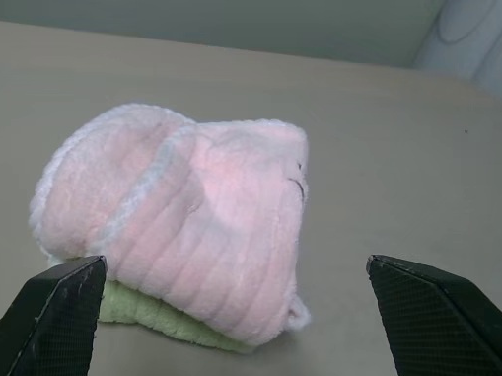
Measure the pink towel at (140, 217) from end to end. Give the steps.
True span ≈ 13.3 cm
Endpoints: (31, 204), (298, 237)
Apparent span = √((298 − 31)² + (237 − 204)²) = 269 px
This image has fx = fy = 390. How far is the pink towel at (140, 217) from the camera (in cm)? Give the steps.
Depth = focal length × true span ÷ apparent span = 390 × 13.3 ÷ 269 = 19.3 cm
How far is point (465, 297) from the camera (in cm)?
7.2
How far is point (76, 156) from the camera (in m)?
0.184
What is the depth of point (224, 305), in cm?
18.4
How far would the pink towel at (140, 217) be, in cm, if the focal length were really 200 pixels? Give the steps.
Depth = focal length × true span ÷ apparent span = 200 × 13.3 ÷ 269 = 9.9 cm
